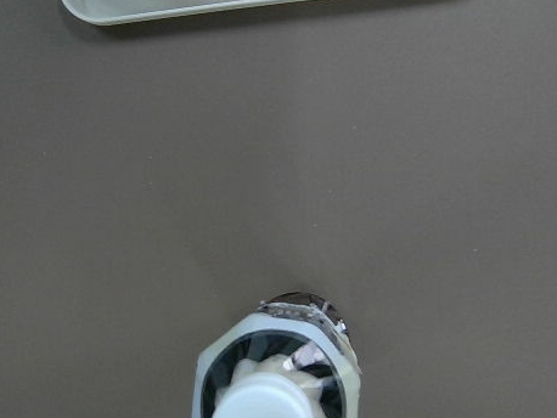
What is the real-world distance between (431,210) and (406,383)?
0.366 feet

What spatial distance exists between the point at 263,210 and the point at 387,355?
12.3 cm

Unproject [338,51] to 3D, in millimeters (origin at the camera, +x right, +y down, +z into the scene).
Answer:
(41, -107, 384)

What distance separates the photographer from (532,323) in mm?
353

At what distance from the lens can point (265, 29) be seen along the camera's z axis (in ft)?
1.280

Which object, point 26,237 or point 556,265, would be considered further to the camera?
point 26,237

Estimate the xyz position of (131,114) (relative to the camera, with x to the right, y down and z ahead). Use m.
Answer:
(-0.102, -0.066, 0.393)

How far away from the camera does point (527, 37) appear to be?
37.3 cm

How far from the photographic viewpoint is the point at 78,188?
0.391 meters

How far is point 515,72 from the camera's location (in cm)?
37.1

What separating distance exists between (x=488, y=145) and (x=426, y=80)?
0.192ft

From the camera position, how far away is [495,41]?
0.374 metres

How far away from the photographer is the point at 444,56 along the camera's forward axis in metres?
0.376

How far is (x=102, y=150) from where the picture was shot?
39.2 cm

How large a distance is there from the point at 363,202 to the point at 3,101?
0.266 metres

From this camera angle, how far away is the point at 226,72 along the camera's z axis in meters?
0.390

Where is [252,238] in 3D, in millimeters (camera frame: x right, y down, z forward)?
(-17, 20, 375)

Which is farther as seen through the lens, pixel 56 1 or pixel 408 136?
pixel 56 1

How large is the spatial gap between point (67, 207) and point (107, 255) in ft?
0.149

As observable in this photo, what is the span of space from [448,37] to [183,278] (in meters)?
0.240

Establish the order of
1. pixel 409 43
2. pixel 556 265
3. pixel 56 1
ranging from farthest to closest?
pixel 56 1 > pixel 409 43 > pixel 556 265

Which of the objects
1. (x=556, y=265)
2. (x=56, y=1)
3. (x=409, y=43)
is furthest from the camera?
(x=56, y=1)
